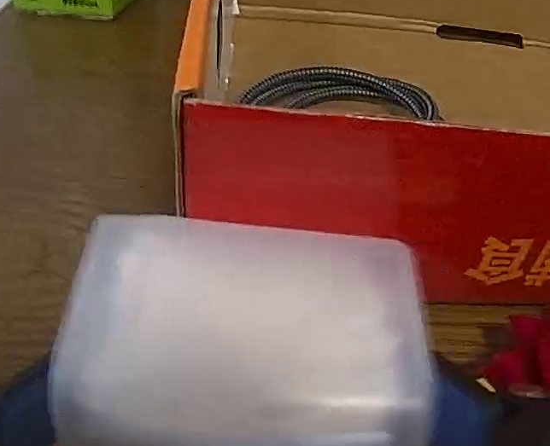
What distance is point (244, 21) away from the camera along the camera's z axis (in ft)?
1.173

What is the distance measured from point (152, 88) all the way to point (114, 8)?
0.090 m

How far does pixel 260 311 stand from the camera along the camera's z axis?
142mm

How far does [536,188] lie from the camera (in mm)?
166

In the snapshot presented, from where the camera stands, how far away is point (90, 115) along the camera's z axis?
0.278 metres

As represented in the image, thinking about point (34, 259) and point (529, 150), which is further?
point (34, 259)

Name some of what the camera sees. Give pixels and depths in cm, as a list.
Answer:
- frosted translucent plastic box [242, 350]: 13.3 cm

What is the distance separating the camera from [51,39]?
33.4 centimetres

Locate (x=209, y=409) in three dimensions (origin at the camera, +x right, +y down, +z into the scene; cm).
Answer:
(-1.3, 3.7, 12.4)

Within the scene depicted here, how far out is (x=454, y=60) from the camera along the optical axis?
349 millimetres

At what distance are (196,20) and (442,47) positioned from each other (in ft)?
0.709

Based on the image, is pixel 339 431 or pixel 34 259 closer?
pixel 339 431

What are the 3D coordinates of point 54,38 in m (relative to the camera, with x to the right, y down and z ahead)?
(-0.125, -0.105, 0.337)

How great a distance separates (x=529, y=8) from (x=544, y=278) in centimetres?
23.8

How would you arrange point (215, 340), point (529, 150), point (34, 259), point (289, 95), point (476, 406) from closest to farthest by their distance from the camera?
1. point (476, 406)
2. point (215, 340)
3. point (529, 150)
4. point (34, 259)
5. point (289, 95)

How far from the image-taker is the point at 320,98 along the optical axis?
29.4 cm

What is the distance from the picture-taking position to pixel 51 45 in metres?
0.330

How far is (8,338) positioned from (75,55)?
0.626ft
